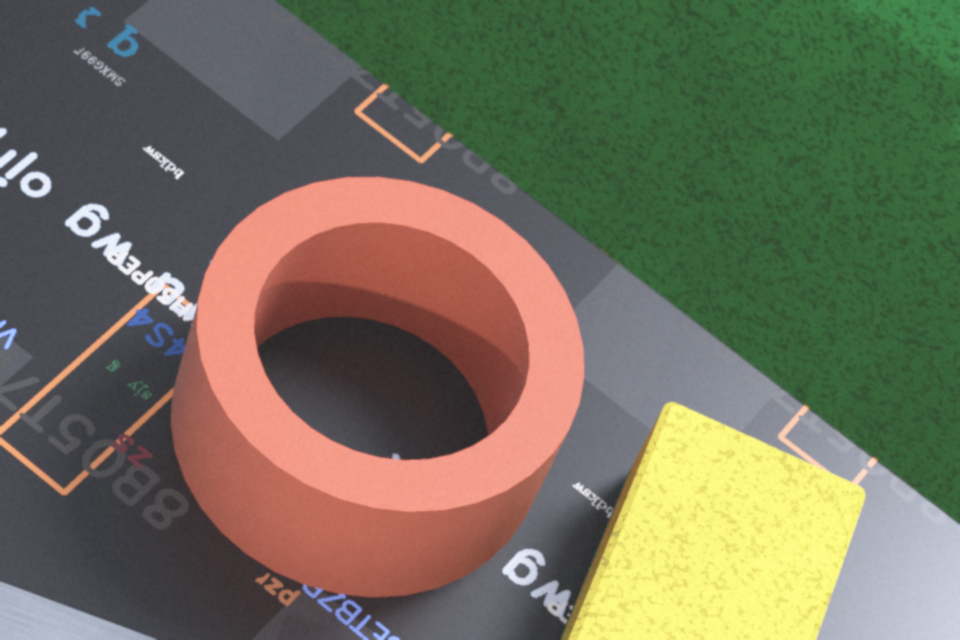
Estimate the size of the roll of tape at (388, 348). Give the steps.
Actual size ≈ 11.6 cm
Edges: (322, 589), (433, 188)
Apparent size = sqrt((433 - 322)^2 + (589 - 188)^2) = 416 px
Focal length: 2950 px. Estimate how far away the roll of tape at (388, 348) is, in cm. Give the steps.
Distance = focal length * actual size / apparent size = 2950 * 11.6 / 416 = 82.3 cm
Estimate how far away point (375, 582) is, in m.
0.80
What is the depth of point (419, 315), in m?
0.85
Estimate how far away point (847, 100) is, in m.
1.11
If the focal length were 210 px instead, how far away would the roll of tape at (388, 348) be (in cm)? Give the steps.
Distance = focal length * actual size / apparent size = 210 * 11.6 / 416 = 5.9 cm
